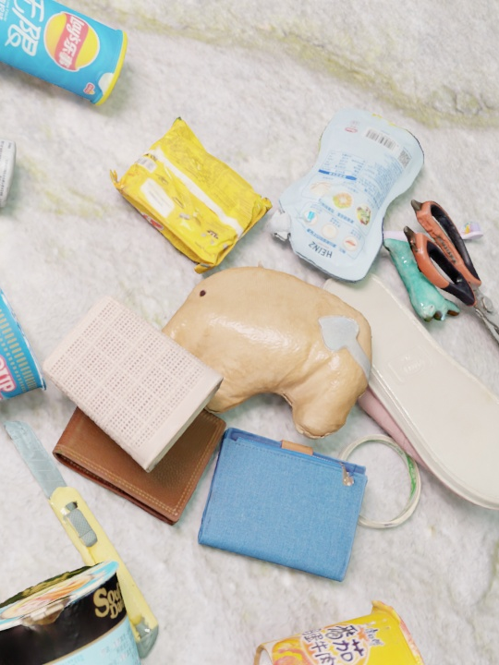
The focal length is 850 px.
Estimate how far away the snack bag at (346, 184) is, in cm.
84.0
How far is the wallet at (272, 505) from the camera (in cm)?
73.3
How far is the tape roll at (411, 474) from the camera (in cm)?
78.4
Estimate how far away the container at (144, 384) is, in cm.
65.9
